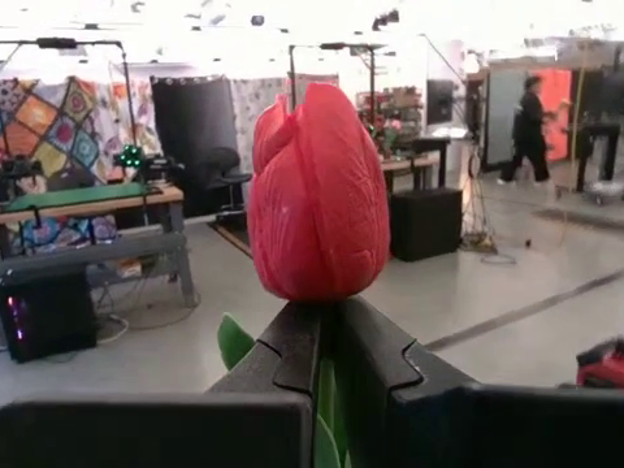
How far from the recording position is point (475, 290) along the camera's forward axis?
3.176m

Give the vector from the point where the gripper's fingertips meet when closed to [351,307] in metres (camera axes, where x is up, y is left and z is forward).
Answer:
(0.004, -0.005, -0.018)

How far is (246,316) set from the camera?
2900 millimetres

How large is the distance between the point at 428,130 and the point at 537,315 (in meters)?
2.255

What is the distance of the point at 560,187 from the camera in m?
5.831

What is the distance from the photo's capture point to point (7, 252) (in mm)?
2758

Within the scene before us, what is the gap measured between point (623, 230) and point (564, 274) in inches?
61.45

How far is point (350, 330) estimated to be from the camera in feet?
0.264

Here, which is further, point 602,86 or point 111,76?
point 602,86

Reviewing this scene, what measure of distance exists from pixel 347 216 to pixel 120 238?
303.0 cm

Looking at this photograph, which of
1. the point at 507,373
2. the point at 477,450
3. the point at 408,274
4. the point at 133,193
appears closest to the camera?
the point at 477,450

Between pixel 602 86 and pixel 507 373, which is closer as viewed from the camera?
pixel 507 373

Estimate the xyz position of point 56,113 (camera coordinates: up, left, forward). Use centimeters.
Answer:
(128.2, 272.5, 431.0)

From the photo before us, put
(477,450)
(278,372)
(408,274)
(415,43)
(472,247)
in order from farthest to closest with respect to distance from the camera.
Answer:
(415,43)
(472,247)
(408,274)
(278,372)
(477,450)

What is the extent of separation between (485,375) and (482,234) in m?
2.268

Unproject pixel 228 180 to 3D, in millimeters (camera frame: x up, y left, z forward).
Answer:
(696, 1092, 5400)

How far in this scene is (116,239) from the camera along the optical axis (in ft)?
9.143

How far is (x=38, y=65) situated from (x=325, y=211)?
5.250m

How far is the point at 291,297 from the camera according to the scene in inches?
3.69

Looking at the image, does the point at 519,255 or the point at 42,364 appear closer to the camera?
the point at 42,364

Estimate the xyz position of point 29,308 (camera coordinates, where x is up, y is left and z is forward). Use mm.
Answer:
(-440, 1664, 2358)

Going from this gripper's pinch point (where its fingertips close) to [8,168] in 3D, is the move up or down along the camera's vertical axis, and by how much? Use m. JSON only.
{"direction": "up", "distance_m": 0.479}

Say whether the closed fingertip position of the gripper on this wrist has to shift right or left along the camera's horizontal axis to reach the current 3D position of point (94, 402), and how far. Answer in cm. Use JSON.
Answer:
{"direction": "left", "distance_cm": 2.1}

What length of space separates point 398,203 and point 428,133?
1007mm

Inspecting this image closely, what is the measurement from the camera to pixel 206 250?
14.286ft

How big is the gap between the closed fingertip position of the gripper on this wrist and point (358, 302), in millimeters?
16

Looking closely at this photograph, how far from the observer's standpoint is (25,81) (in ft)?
13.501
